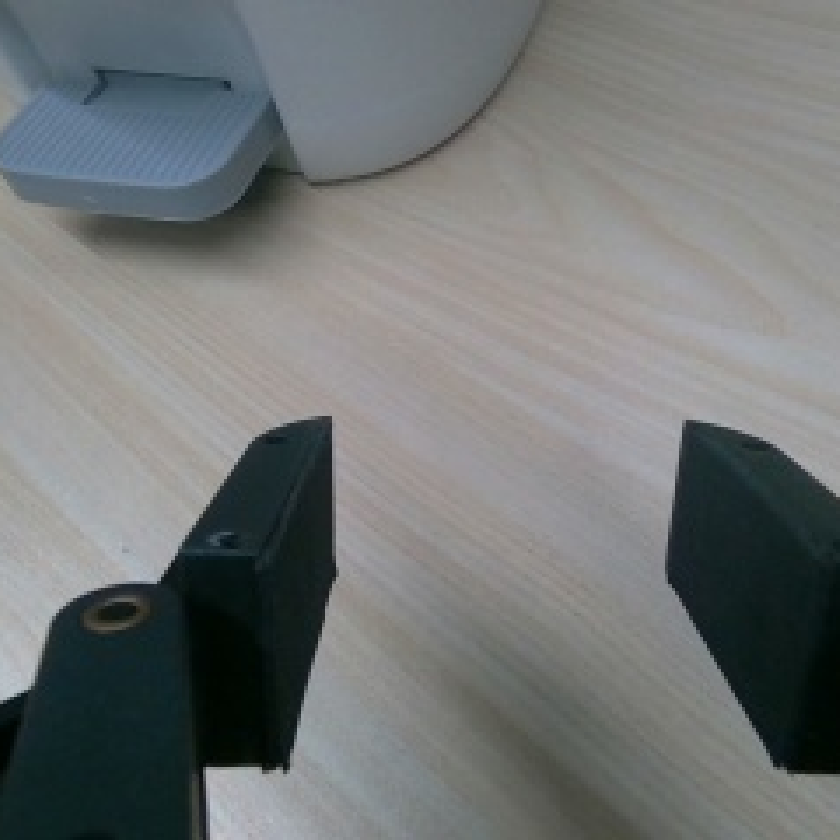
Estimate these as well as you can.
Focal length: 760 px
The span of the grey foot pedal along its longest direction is 68mm.
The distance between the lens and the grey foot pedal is 184mm.
